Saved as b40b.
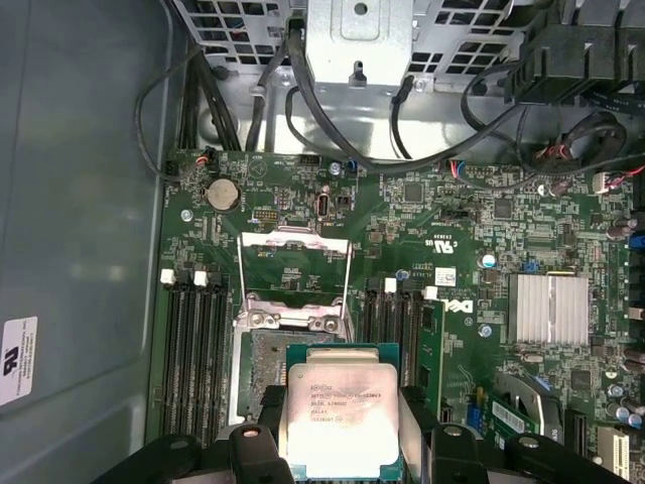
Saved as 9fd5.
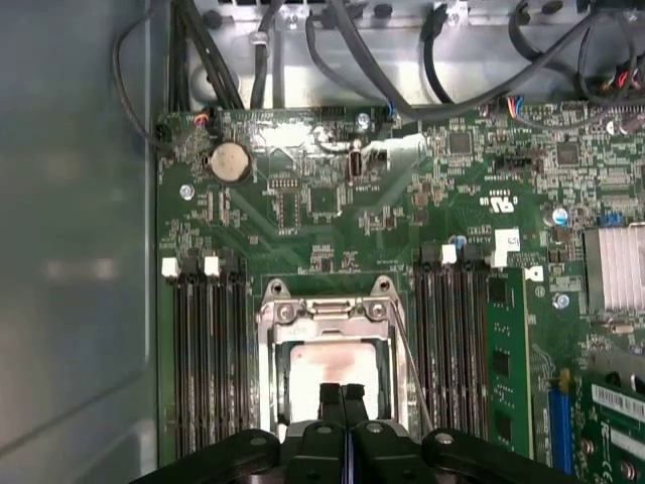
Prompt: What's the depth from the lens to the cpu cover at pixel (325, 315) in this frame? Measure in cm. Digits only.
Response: 20.1

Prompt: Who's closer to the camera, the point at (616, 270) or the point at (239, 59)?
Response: point at (616, 270)

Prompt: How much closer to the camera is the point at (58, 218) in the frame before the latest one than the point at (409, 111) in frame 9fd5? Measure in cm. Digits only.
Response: 3.3

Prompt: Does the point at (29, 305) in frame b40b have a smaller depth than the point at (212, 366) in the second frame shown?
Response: yep

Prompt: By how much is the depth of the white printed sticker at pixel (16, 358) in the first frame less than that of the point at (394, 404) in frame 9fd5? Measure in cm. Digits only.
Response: 5.5

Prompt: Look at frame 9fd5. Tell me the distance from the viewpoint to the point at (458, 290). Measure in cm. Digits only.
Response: 20.4

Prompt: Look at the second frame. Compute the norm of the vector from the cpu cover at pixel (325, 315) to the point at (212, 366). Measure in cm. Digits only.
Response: 6.3

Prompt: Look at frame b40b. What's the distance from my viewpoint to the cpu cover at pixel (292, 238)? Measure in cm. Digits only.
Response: 25.0

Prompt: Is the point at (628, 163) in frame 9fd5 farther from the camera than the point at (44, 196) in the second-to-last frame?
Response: yep

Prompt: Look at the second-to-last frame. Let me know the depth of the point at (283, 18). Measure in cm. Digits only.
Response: 22.1

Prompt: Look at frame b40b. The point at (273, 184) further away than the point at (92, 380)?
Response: yep

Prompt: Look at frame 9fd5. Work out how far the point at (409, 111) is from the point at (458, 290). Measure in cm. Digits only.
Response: 9.3

